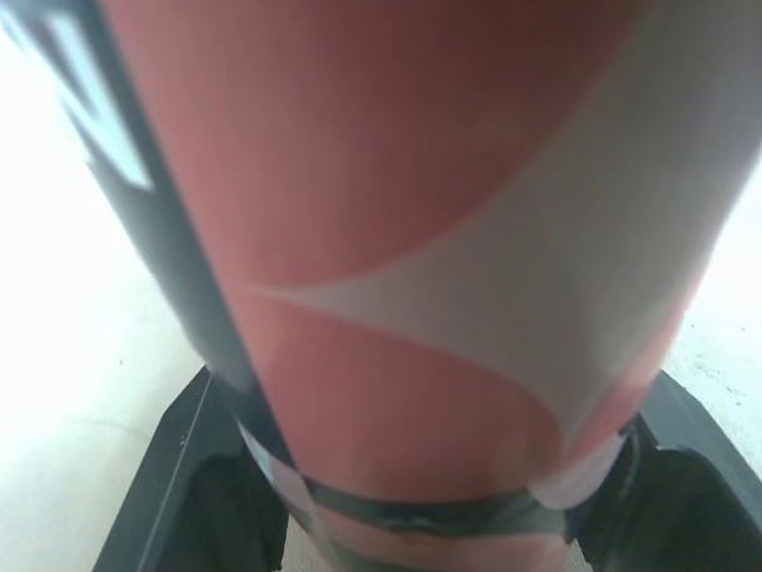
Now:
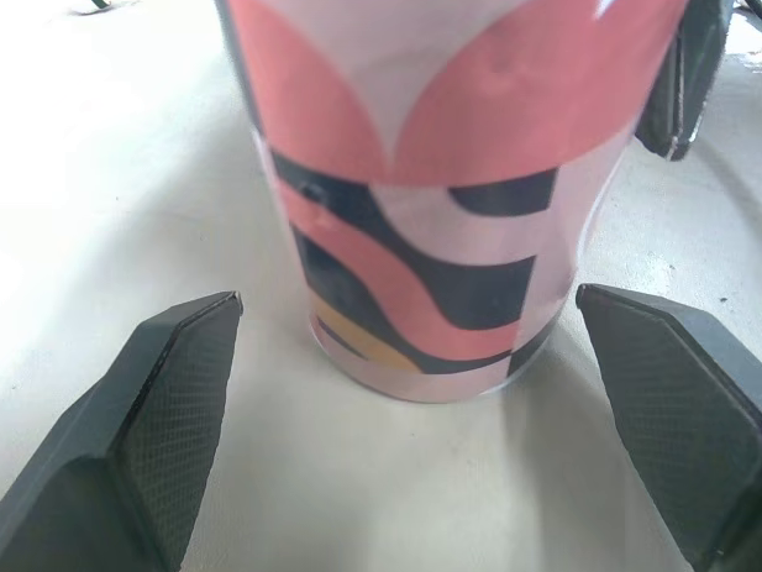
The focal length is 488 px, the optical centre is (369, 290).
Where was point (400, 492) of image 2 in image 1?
out of view
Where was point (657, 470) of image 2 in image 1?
on the gripper
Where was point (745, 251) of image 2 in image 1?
out of view
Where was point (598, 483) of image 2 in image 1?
out of view
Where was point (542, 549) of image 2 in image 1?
out of view
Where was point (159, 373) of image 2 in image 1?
on the gripper
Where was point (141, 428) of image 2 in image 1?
on the gripper
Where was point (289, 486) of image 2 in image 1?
out of view
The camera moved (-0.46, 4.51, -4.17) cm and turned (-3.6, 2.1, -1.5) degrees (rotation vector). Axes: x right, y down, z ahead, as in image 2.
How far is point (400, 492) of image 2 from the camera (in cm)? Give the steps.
In image 1: out of view, so can't triangulate
Estimated depth: about 9.1 cm
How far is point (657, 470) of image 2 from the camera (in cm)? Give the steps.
In image 1: it moves with the camera, so can't triangulate
Estimated depth: about 7.3 cm
